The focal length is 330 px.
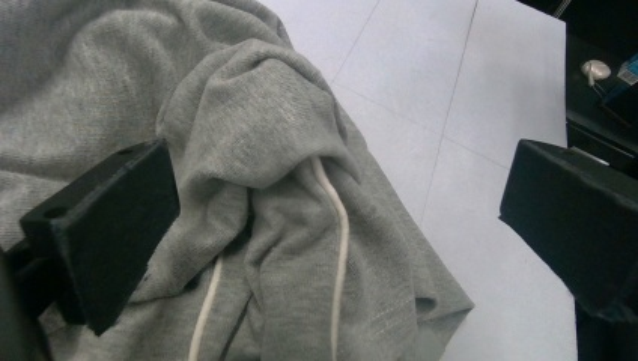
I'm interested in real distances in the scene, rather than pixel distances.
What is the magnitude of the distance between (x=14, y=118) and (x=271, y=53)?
0.089m

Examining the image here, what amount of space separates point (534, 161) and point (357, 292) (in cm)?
7.0

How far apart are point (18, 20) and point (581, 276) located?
0.173 metres

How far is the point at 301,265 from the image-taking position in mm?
100

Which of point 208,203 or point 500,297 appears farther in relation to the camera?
point 500,297

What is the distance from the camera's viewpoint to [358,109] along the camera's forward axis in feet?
0.780

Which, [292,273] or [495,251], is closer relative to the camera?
[292,273]

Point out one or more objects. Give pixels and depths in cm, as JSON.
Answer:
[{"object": "grey fabric", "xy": [264, 187], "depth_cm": 10.1}, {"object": "white drawstring", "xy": [342, 250], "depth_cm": 10.1}]

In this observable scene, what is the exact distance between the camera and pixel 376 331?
12.3cm

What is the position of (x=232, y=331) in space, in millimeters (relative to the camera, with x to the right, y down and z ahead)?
(-28, 49, 105)

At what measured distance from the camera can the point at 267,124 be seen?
0.093 m

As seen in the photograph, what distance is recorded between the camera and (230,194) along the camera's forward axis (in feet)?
0.350

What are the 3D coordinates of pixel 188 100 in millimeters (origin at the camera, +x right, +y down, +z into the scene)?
(-49, -30, 122)

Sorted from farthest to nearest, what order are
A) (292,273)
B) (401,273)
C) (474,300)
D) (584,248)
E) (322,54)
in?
(322,54), (474,300), (401,273), (292,273), (584,248)

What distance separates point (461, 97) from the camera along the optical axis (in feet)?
0.894

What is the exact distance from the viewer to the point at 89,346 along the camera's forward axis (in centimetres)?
9.5

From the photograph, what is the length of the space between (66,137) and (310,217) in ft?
0.286

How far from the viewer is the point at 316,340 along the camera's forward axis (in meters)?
0.086
